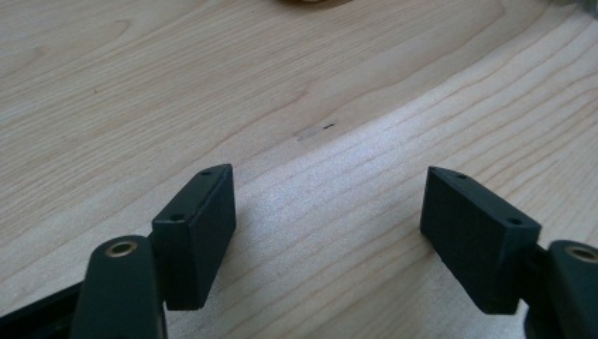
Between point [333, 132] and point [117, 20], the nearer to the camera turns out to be point [333, 132].
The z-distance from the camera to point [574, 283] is 5.0 cm.
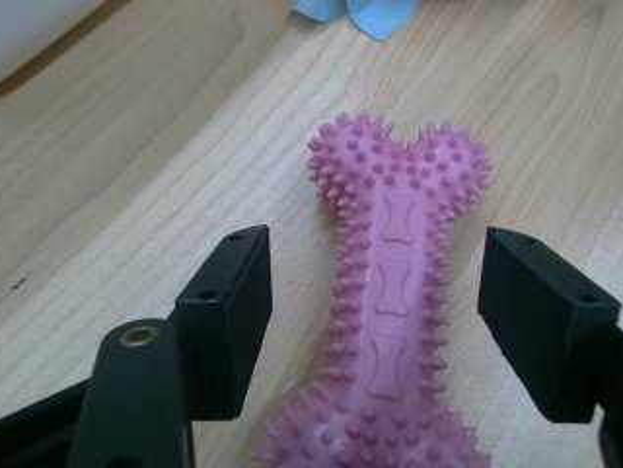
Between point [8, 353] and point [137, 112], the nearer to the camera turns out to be point [8, 353].
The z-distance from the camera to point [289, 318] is 13.9 cm.
